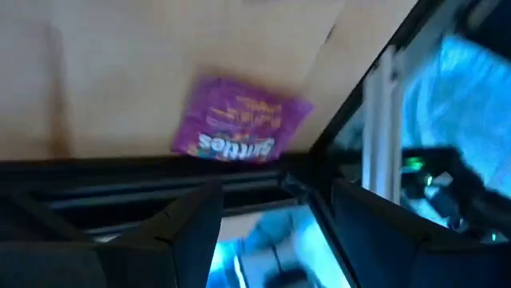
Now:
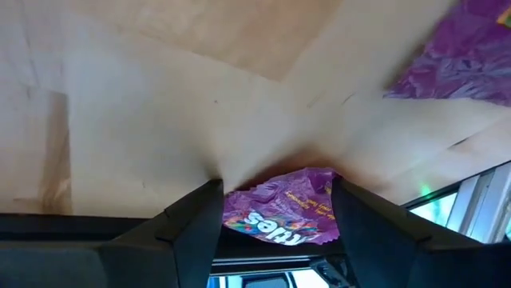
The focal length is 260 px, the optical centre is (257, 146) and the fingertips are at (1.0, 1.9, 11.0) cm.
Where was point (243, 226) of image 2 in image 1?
[201, 150]
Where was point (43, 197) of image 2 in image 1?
[51, 133]
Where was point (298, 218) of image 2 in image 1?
[233, 127]
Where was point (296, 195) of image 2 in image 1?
[219, 108]
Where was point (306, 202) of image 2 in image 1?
[229, 112]
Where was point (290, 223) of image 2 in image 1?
[231, 135]
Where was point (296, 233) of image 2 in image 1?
[241, 143]
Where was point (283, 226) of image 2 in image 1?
[228, 140]
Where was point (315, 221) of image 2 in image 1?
[249, 127]
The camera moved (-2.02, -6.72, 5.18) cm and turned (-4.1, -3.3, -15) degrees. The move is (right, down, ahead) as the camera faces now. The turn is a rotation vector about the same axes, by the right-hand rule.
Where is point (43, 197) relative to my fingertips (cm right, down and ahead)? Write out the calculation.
Same point in image 1: (51, 133)
Lens distortion: small
With the camera's turn undone = (51, 133) rotated by (4.1, 3.3, 15) degrees = (84, 66)
Parallax in y = 66 - 197 = -131 px
Pixels from centre = 66 - 146 = -80 px
Depth = (focal length * move down - pixels from centre * move ahead) / parallax = (260 * (-6.72) - (-80) * 5.18) / (-131) = (-1747.2 - (-414.4)) / (-131) = -1332.8 / (-131) = 10.2 cm
Right of the camera = (x - centre x) * depth / focal length = (43 - 257) * 10.2 / 260 = -8.4 cm
Down from the camera = (y - centre y) * depth / focal length = (197 - 146) * 10.2 / 260 = 2.0 cm
From the fingertips = (right, down, depth) - fingertips = (-8.4, 2.0, 10.2) - (1.0, 1.9, 11.0) = (-9.4, 0.1, -0.8) cm
Between the fingers? no
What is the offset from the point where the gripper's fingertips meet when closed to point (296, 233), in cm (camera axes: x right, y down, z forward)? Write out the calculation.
Same point in image 1: (241, 143)
Lens distortion: small
With the camera's turn undone = (241, 143) rotated by (4.1, 3.3, 15) degrees = (260, 122)
Parallax in y = 122 - 233 = -111 px
Pixels from centre = 122 - 146 = -24 px
Depth = (focal length * move down - pixels from centre * move ahead) / parallax = (260 * (-6.72) - (-24) * 5.18) / (-111) = (-1747.2 - (-124.32)) / (-111) = -1622.88 / (-111) = 14.6 cm
Right of the camera = (x - centre x) * depth / focal length = (296 - 257) * 14.6 / 260 = 2.2 cm
Down from the camera = (y - centre y) * depth / focal length = (233 - 146) * 14.6 / 260 = 4.9 cm
From the fingertips = (right, down, depth) - fingertips = (2.2, 4.9, 14.6) - (1.0, 1.9, 11.0) = (1.2, 3.0, 3.6) cm
Between the fingers? no
